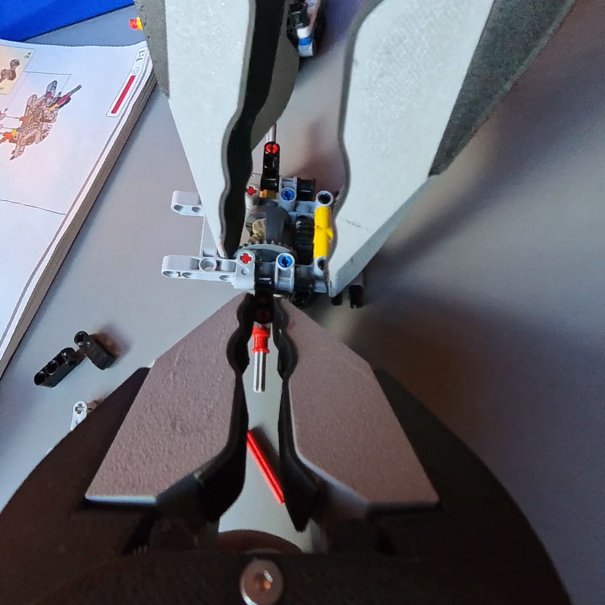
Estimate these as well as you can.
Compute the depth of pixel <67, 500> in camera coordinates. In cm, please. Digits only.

5.7

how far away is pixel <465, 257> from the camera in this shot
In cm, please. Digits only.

16.5

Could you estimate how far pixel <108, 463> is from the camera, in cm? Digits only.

6.4

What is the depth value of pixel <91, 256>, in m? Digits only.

0.195

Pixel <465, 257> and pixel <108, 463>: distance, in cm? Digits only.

15.5

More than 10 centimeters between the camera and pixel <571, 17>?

Yes

